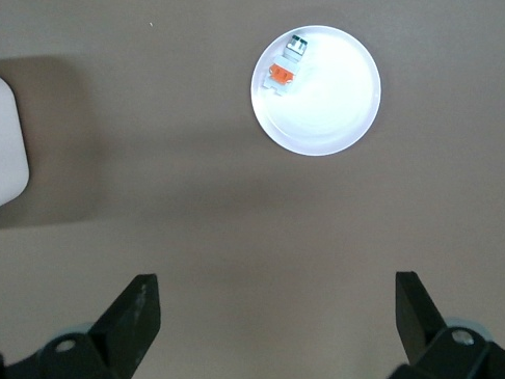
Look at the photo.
I'd like to know the width of the white plate at column 327, row 109.
1. 370 millimeters
2. 183 millimeters
3. 90 millimeters
2
